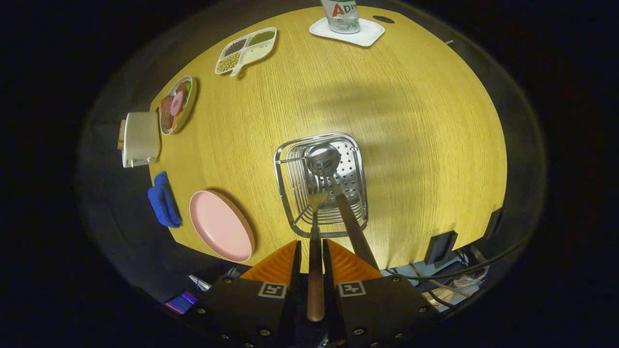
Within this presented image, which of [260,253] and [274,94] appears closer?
[274,94]

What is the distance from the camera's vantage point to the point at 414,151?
195mm

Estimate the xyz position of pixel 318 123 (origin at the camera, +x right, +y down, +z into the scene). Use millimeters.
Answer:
(8, -98, 222)

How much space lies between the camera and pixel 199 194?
11.06 inches

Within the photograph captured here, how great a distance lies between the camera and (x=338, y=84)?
0.655ft

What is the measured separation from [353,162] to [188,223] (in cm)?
50.6

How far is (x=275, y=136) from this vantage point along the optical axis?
0.24 meters

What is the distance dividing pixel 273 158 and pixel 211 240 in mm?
315

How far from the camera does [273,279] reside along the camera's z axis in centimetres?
7.7

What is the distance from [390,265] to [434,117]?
313 millimetres

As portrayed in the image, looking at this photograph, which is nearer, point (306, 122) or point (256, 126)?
point (306, 122)

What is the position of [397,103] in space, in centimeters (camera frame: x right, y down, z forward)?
(12.4, -13.0, 18.5)

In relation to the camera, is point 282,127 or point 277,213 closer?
point 282,127

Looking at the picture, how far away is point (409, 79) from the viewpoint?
16.5cm

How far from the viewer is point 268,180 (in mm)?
262

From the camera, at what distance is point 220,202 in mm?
287

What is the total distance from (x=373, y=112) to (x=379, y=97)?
3.1 cm

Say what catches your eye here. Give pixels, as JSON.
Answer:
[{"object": "wire cutlery holder", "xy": [285, 193]}, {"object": "fork", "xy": [315, 270]}]
